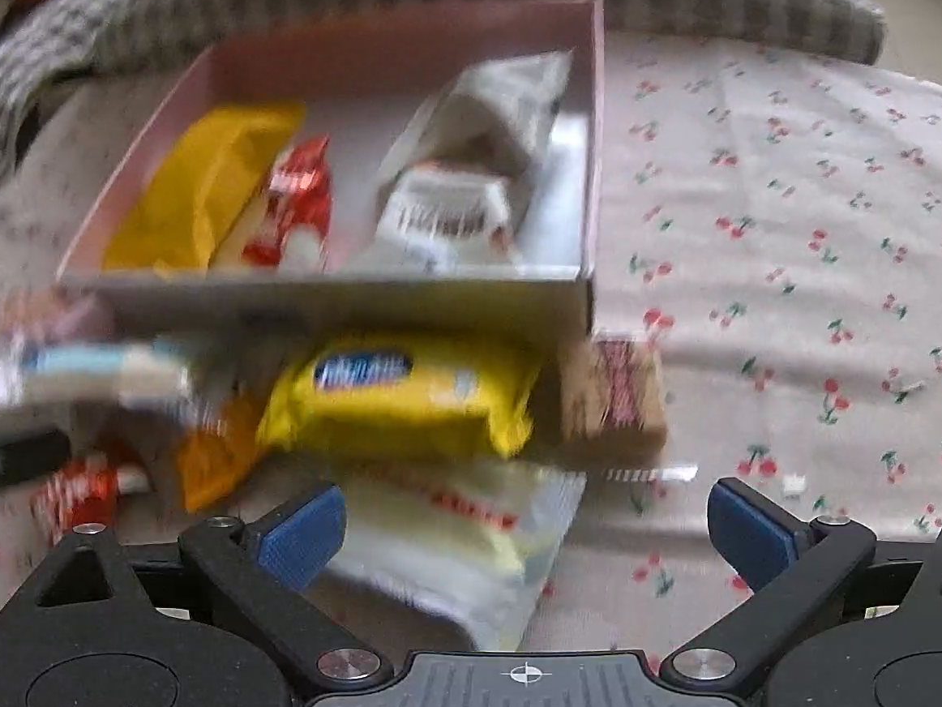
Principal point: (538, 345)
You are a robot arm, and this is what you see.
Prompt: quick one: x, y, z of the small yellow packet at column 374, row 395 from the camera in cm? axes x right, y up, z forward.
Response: (-4.8, -1.7, 18.5)

